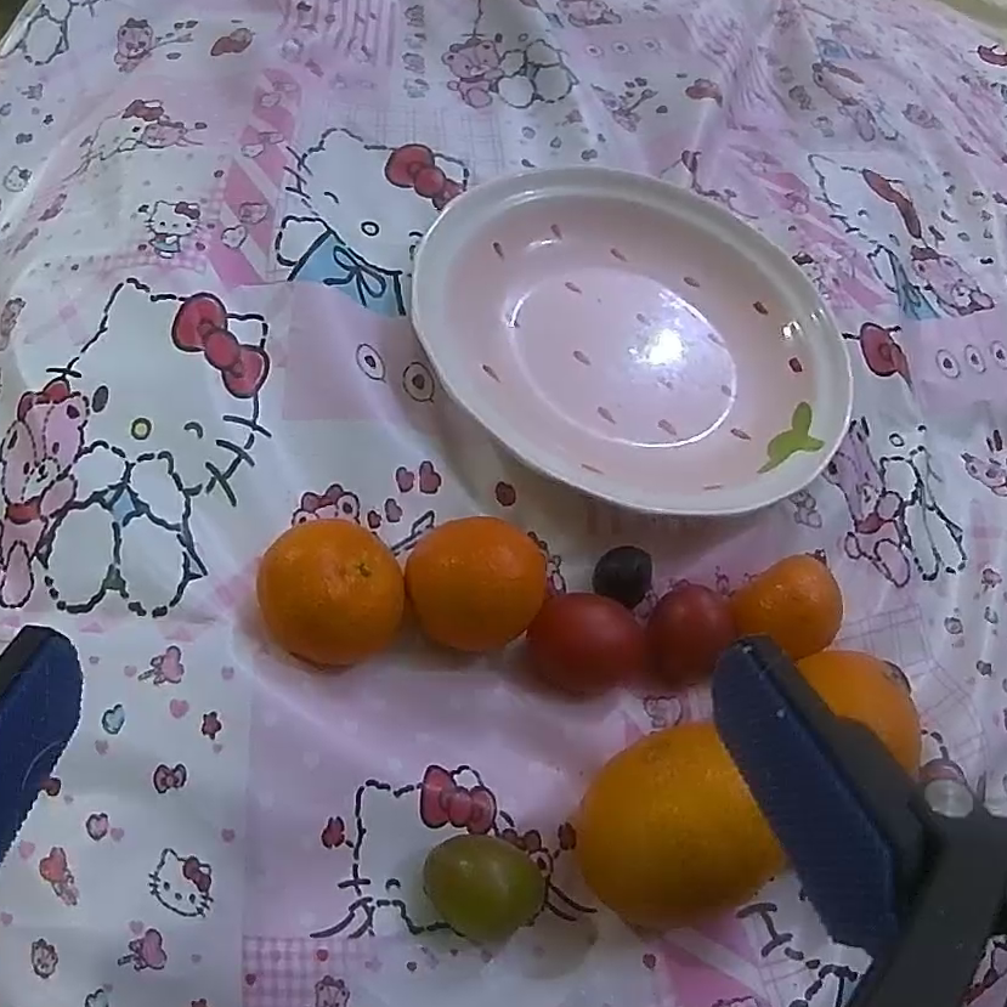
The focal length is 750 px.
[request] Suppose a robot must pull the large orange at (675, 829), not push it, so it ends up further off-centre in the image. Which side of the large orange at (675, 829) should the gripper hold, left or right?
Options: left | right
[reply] right
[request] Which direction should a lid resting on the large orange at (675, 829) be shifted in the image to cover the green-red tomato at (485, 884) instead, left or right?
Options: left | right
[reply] left
